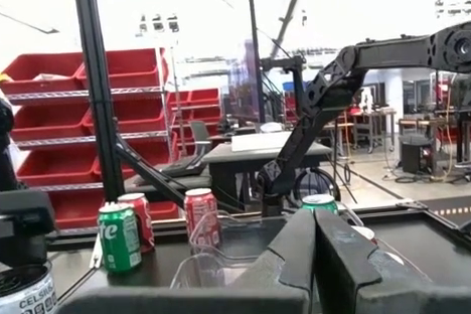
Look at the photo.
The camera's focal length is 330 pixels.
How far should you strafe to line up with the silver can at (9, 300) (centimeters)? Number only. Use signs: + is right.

-21.9

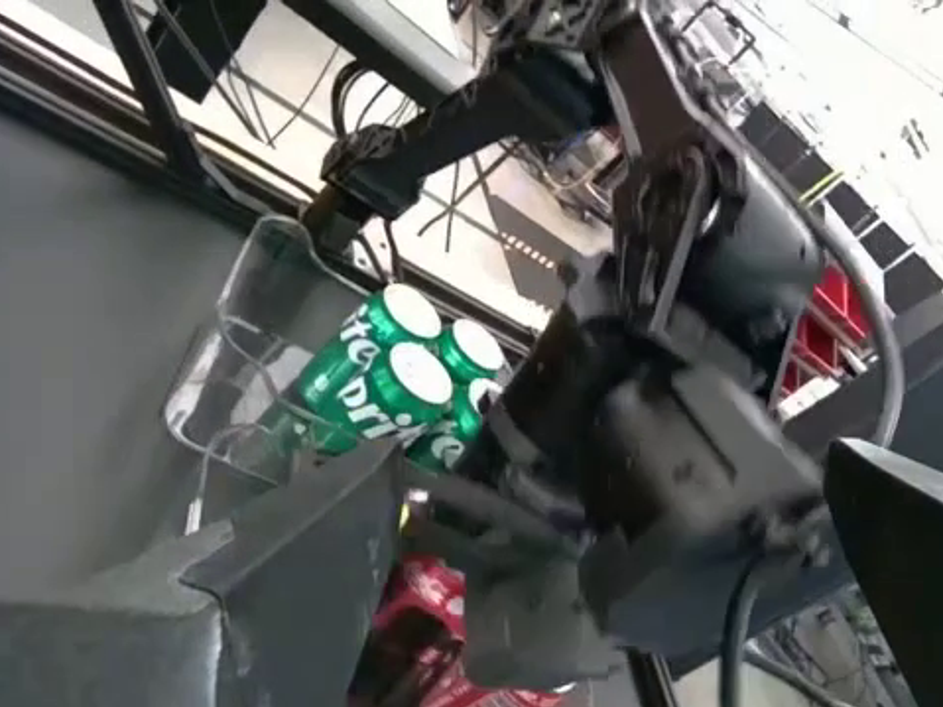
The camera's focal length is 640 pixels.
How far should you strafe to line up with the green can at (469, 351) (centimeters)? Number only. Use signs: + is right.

-8.3

